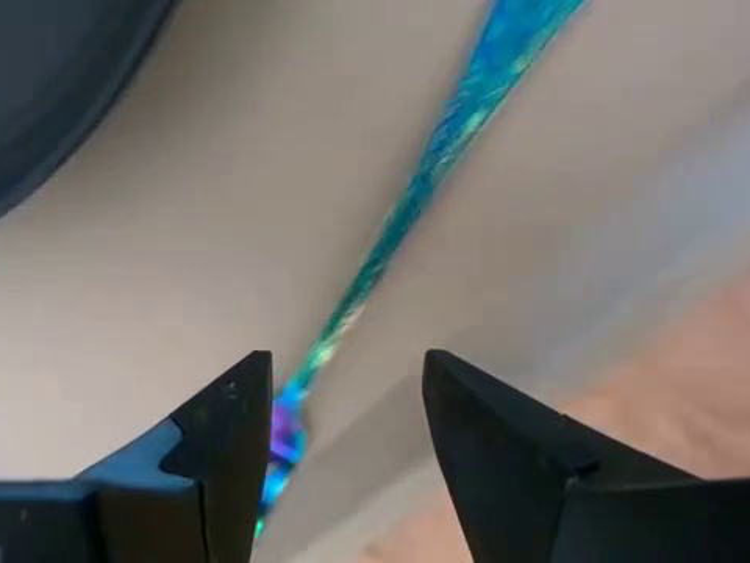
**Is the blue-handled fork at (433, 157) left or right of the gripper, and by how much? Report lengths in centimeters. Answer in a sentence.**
To line the gripper up with the blue-handled fork at (433, 157), it needs to move 2.0 centimeters right.

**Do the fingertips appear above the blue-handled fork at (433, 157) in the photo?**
No.

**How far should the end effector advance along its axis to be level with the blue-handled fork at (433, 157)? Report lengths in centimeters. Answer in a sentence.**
The forward distance from the fingertips along the gripper's pointing direction to the blue-handled fork at (433, 157) is 3.1 centimeters.

